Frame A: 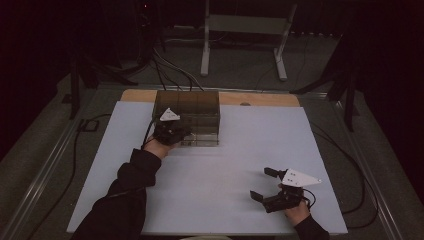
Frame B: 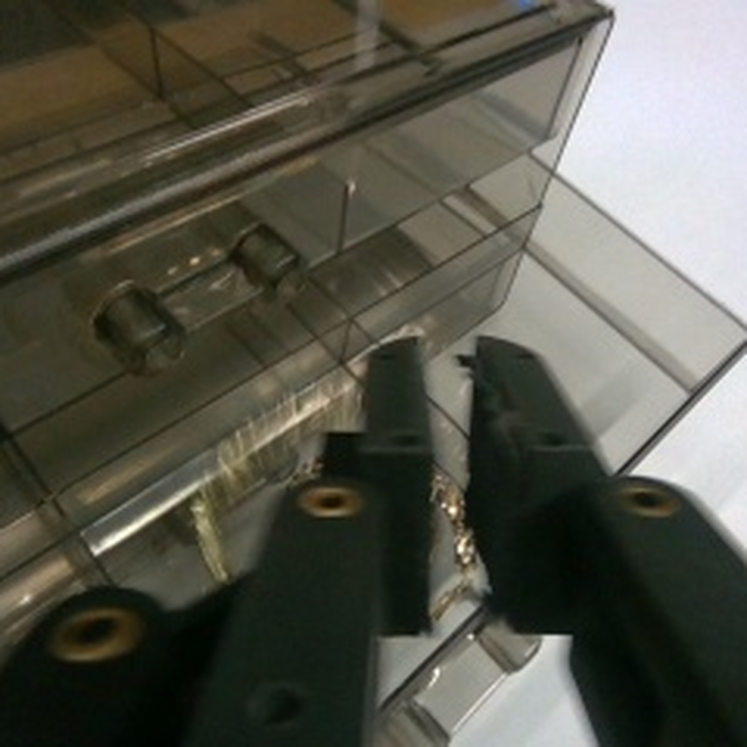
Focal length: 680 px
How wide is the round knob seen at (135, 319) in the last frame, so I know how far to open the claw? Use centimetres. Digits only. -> 1.4
